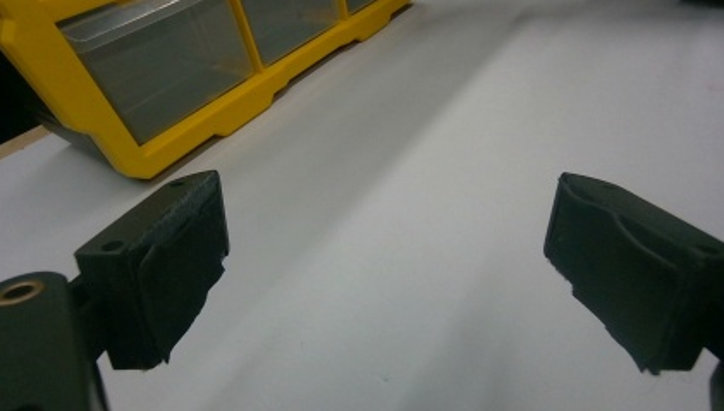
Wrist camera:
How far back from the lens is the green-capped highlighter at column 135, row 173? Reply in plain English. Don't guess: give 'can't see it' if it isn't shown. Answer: can't see it
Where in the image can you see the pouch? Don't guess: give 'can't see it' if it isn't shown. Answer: can't see it
